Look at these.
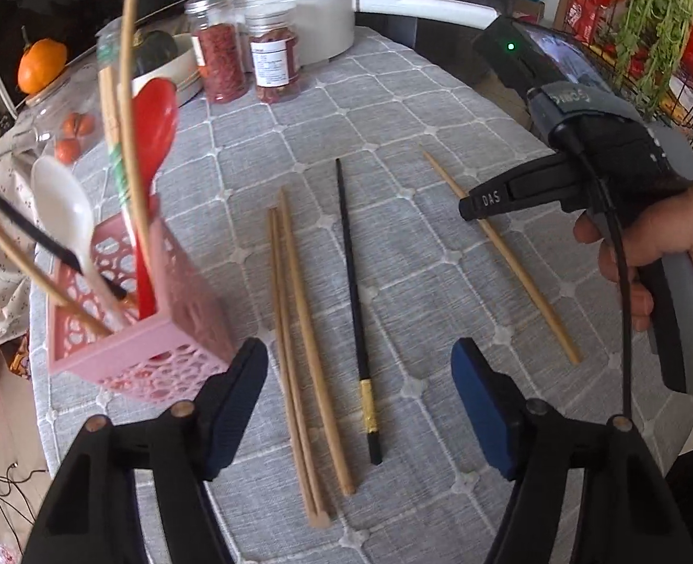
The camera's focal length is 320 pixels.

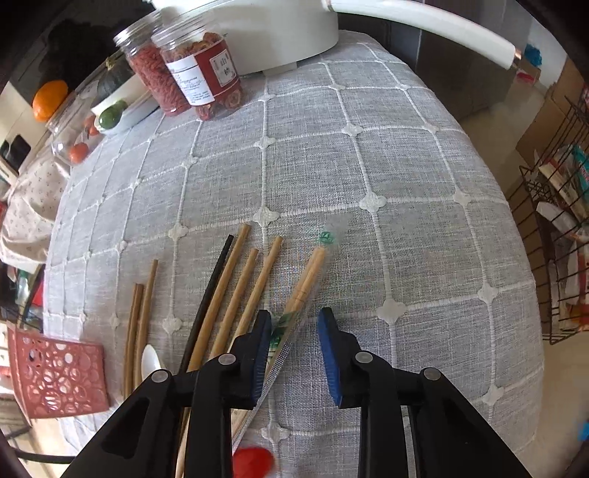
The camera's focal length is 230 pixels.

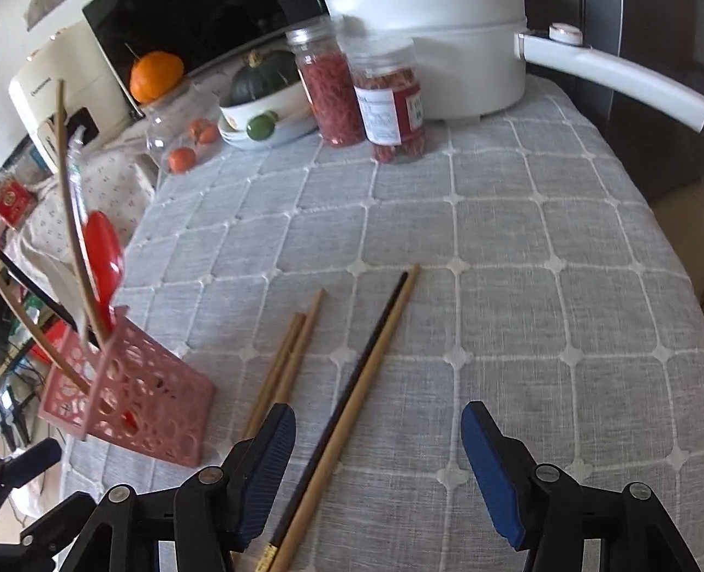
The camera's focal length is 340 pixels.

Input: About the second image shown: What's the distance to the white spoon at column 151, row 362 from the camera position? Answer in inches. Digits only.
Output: 4.5
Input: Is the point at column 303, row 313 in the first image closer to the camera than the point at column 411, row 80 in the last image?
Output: Yes.
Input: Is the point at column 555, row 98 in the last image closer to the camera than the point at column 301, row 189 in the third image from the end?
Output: No.
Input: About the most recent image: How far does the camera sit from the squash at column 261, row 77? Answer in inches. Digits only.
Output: 13.3
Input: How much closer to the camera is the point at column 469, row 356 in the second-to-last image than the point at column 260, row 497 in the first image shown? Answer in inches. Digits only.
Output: 2.2
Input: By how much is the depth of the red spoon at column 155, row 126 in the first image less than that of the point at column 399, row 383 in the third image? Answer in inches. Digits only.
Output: 3.0
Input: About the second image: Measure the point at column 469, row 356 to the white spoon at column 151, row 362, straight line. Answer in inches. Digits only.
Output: 8.0
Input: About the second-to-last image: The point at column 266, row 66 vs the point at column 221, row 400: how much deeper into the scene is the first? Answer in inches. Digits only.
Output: 5.0
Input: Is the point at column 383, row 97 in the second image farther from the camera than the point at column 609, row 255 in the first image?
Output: Yes.
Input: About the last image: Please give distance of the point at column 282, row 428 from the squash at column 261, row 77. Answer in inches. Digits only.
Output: 15.4
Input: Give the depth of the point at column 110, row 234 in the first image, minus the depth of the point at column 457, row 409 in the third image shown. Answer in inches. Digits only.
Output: -1.4
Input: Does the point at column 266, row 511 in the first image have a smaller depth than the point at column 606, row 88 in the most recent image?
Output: Yes.
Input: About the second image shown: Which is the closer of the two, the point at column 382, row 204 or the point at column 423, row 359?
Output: point at column 423, row 359
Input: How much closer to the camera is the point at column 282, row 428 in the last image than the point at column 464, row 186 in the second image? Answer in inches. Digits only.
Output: 1.0
